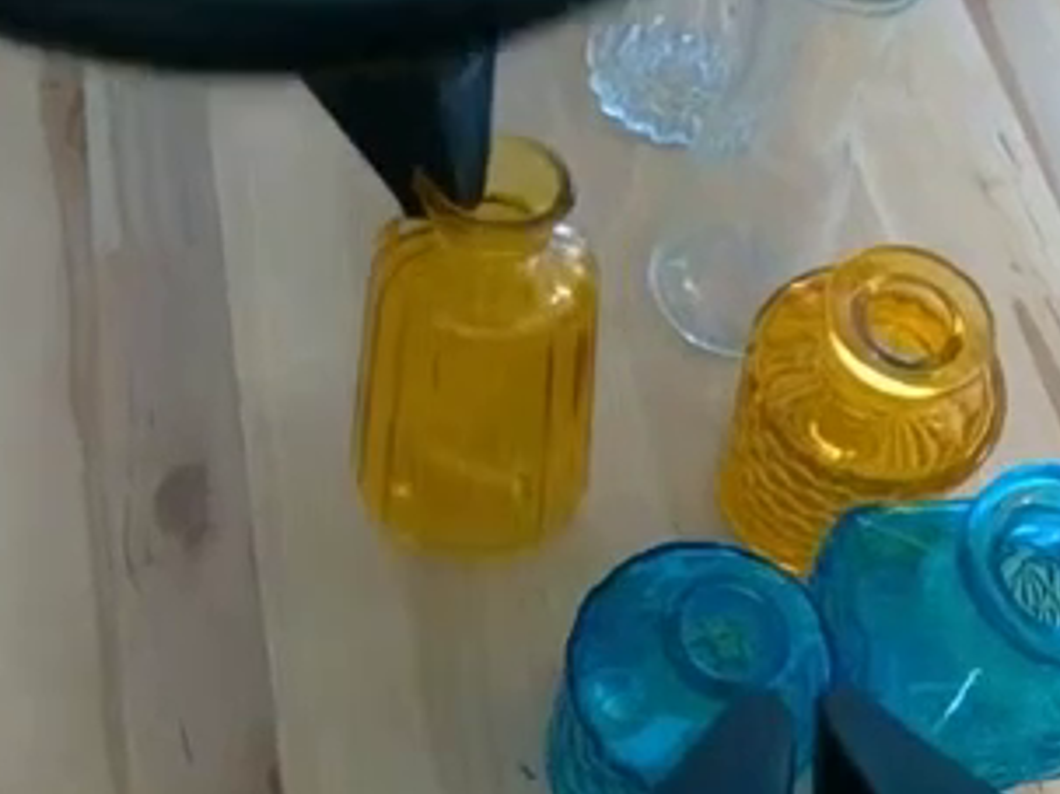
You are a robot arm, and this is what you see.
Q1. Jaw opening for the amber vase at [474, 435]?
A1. Roughly 5.7 cm.

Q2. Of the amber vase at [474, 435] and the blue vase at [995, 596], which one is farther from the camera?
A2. The amber vase is farther.

